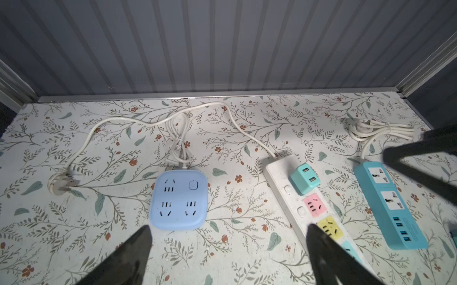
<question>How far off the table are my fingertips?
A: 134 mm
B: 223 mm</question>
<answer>B: 223 mm</answer>
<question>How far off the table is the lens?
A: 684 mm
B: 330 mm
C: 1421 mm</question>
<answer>B: 330 mm</answer>
